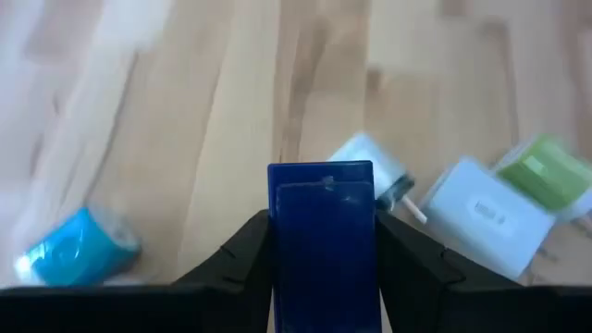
<question>Camera distance of point [352, 203]? A rough figure will do.</question>
<answer>About 9 centimetres</answer>
<question>Checking: how far is point [144, 202] from my camera right now? A rough figure will do.</question>
<answer>About 16 centimetres</answer>
<question>Which is nearer to the camera, would you say: point [220, 74] or point [154, 251]?</question>
<answer>Point [154, 251]</answer>
